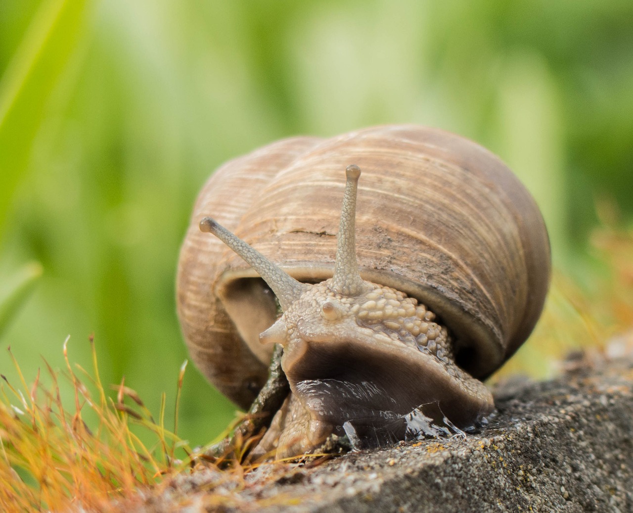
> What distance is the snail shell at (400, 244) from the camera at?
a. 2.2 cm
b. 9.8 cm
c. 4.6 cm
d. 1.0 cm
b
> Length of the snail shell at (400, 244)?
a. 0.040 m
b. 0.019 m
a
